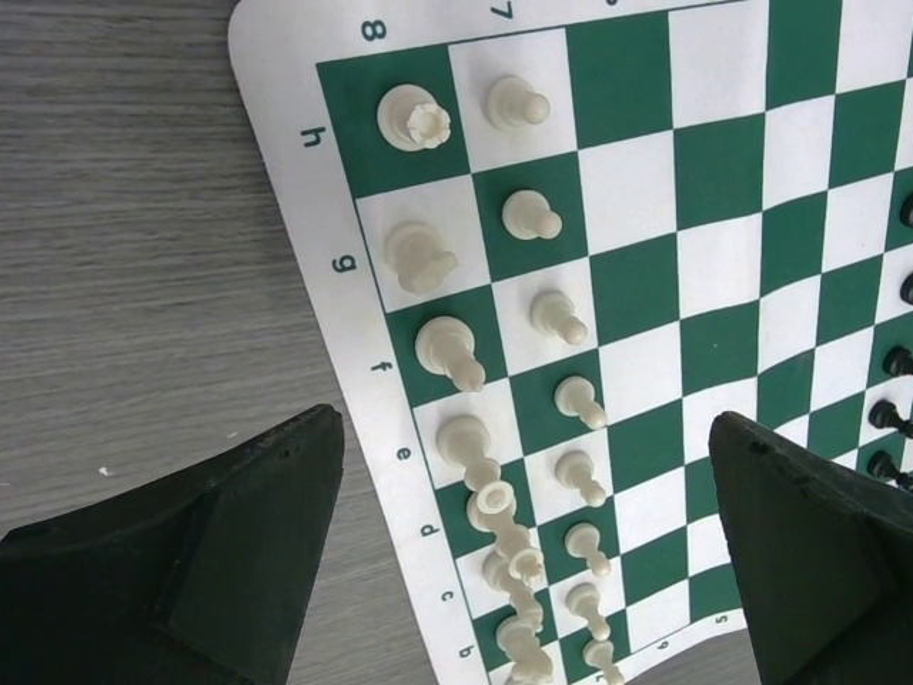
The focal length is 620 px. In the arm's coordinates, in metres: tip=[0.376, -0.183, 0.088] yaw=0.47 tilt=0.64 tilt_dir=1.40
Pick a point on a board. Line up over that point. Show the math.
Board: pixel (725, 160)
Going straight down, the gripper lands at: (467, 356)
Gap right in the picture ≈ 0.108 m
Gap up in the picture ≈ 0.053 m
Picture right, in the arm's axes = (cos(yaw), sin(yaw)) = (cos(0.47), sin(0.47)) = (0.892, 0.453)
Picture up, in the arm's axes = (-sin(yaw), cos(yaw)) = (-0.453, 0.892)
Move = gap right × picture right + gap up × picture up = 0.108 × (0.892, 0.453) + 0.053 × (-0.453, 0.892) = (0.072, 0.096) m
Goal = tip + move = (0.376, -0.183) + (0.072, 0.096) = (0.448, -0.087) m
Length of the move = √(0.072² + 0.096²) = 0.120 m
Lined up before the move (within 0.02 m)? 0.120 ≥ 0.02, so no
